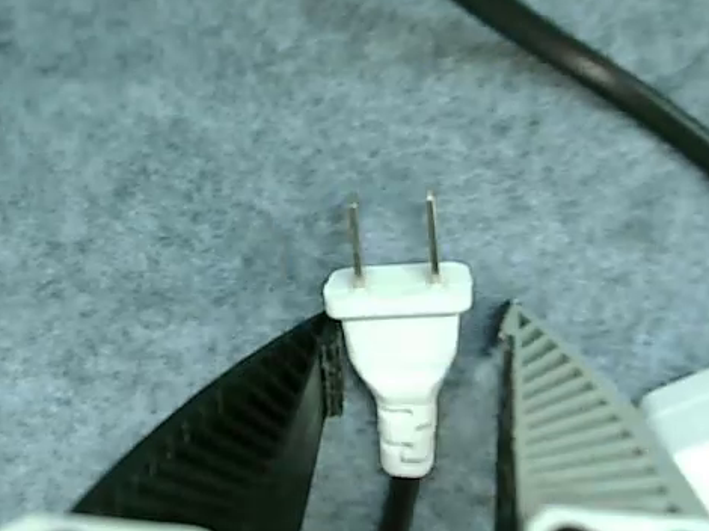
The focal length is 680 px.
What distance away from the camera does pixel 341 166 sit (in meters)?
0.107

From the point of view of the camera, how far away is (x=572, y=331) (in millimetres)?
113

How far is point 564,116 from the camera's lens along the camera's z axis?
10.0 cm

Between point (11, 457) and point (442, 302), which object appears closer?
point (442, 302)

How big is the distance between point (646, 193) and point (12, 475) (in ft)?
0.409

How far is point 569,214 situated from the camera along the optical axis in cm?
10.5

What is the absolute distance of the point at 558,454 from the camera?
0.089m

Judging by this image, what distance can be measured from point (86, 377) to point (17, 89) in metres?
0.051

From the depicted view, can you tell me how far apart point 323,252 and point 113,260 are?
0.117 ft

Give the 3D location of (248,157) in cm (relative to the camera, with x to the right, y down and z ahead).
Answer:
(-1.7, -1.7, 10.8)

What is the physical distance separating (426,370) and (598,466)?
0.032 meters

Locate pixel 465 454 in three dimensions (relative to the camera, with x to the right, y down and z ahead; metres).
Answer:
(0.020, 0.034, 0.124)

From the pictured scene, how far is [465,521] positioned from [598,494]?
0.163 ft

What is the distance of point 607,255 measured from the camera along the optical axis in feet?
0.352

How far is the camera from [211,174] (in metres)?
0.109

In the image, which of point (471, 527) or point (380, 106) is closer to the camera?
point (380, 106)

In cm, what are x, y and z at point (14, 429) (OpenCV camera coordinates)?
(-6.3, 3.0, 13.1)

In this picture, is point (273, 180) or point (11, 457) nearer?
point (273, 180)

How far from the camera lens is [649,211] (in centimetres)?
10.4

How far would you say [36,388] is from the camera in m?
0.127

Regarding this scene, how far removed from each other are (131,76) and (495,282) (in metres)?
0.066
